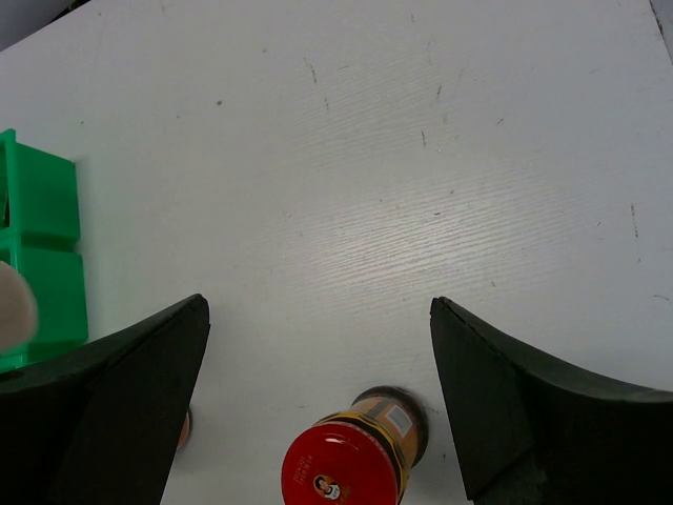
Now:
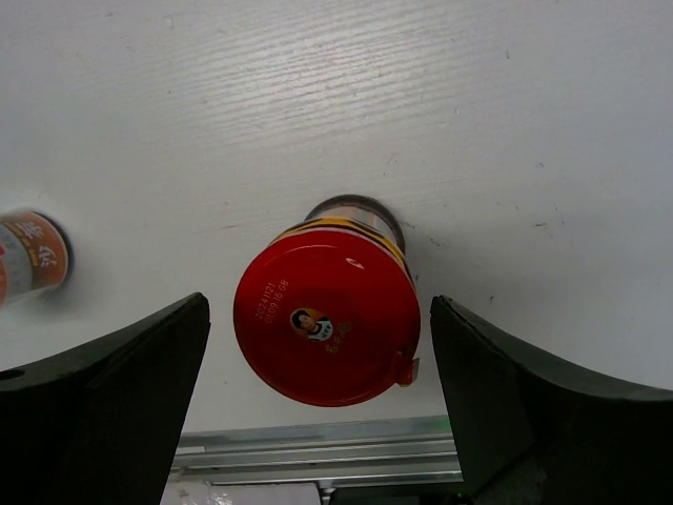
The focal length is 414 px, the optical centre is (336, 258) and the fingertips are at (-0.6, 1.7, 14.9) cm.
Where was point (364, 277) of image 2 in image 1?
[360, 457]
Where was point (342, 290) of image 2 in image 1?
[345, 464]
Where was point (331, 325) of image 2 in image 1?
[338, 488]
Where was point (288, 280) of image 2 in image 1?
[313, 455]
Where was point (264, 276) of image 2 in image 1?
[299, 451]
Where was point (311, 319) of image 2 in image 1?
[326, 483]
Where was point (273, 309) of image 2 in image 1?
[304, 475]
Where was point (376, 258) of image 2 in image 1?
[369, 445]
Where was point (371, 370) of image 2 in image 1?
out of view
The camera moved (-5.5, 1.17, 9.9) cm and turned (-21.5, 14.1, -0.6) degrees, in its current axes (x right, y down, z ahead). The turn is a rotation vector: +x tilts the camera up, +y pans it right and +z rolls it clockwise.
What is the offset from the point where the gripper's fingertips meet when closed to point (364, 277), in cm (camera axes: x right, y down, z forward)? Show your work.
Same point in image 1: (360, 457)
Lens distortion: small
Corrected for the turn = (360, 457) rotated by (21.5, -14.1, 0.6) degrees = (257, 289)
Parallax in x = 257 − 364 = -107 px
Pixels from centre = 257 − 336 = -79 px
Depth = (focal length × move right − pixels from centre × move ahead) / parallax = (414 × (-5.5) − (-79) × 9.9) / (-107) = (-2277 − (-782.1)) / (-107) = -1494.9 / (-107) = 14.0 cm
Right of the camera = (x − centre x) × depth / focal length = (364 − 336) × 14.0 / 414 = 0.9 cm
Down from the camera = (y − centre y) × depth / focal length = (277 − 258) × 14.0 / 414 = 0.6 cm
From the fingertips = (right, down, depth) − fingertips = (0.9, 0.6, 14.0) − (-0.6, 1.7, 14.9) = (1.5, -1.1, -0.9) cm
Between the fingers? maybe
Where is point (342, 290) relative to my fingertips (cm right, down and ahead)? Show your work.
Same point in image 1: (345, 464)
Lens distortion: small
Corrected for the turn = (345, 464) rotated by (21.5, -14.1, 0.6) degrees = (244, 295)
Parallax in x = 244 − 342 = -98 px
Pixels from centre = 244 − 336 = -92 px
Depth = (focal length × move right − pixels from centre × move ahead) / parallax = (414 × (-5.5) − (-92) × 9.9) / (-98) = (-2277 − (-910.8)) / (-98) = -1366.2 / (-98) = 13.9 cm
Right of the camera = (x − centre x) × depth / focal length = (342 − 336) × 13.9 / 414 = 0.2 cm
Down from the camera = (y − centre y) × depth / focal length = (290 − 258) × 13.9 / 414 = 1.1 cm
From the fingertips = (right, down, depth) − fingertips = (0.2, 1.1, 13.9) − (-0.6, 1.7, 14.9) = (0.8, -0.6, -1.0) cm
Between the fingers? maybe
